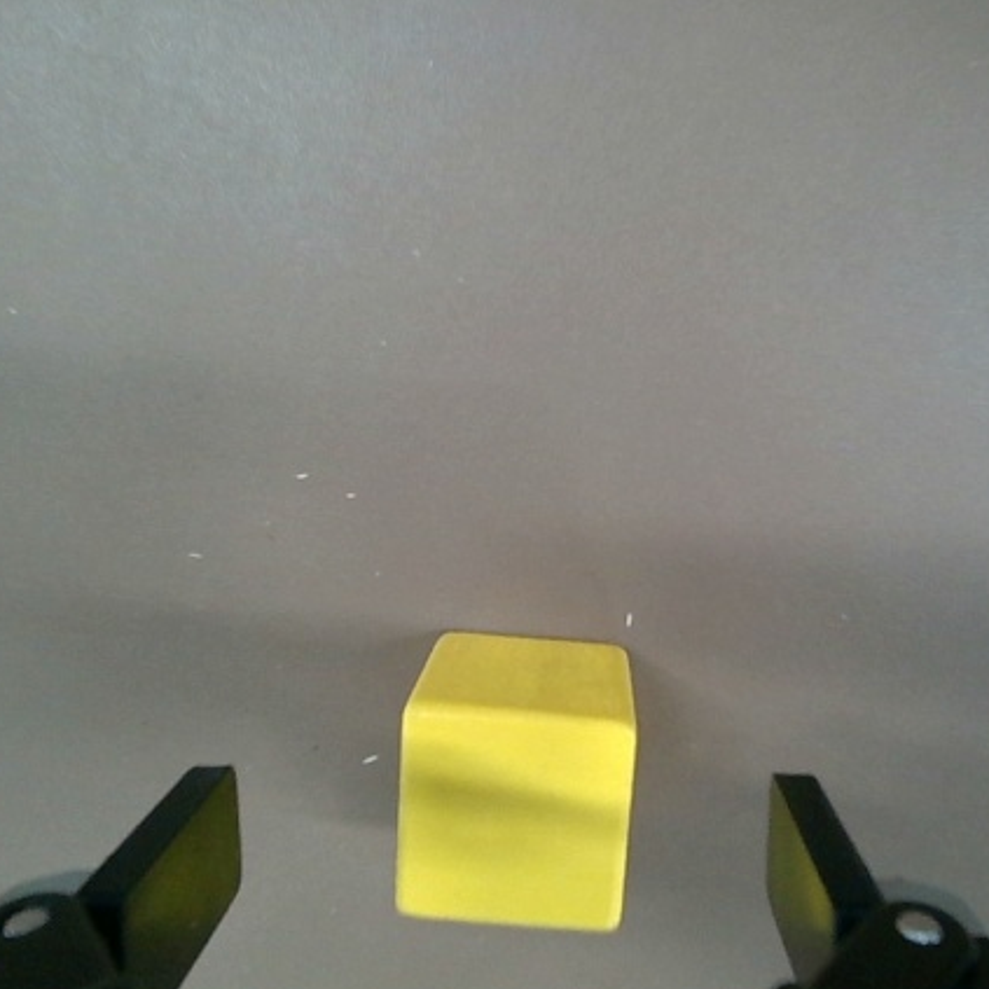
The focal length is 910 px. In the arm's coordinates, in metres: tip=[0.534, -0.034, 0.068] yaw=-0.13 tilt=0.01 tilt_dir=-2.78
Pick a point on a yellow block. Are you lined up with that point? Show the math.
Yellow block: at (522, 732)
Going straight down, the gripper lands at: (518, 748)
Gap right in the image ≈ 0.001 m
Gap up in the image ≈ 0.004 m
Image right, in the arm's axes = (cos(yaw), sin(yaw)) = (cos(-0.13), sin(-0.13)) = (0.992, -0.130)
Image up, in the arm's axes = (-sin(yaw), cos(yaw)) = (0.130, 0.992)
Move = gap right · image right + gap up · image up = 0.001 · (0.992, -0.130) + 0.004 · (0.130, 0.992) = (0.002, 0.004) m
Target = tip + move = (0.534, -0.034) + (0.002, 0.004) = (0.536, -0.030) m
Length of the move = √(0.002² + 0.004²) = 0.004 m
Lined up (within 0.02 m)? 0.004 < 0.02, so yes
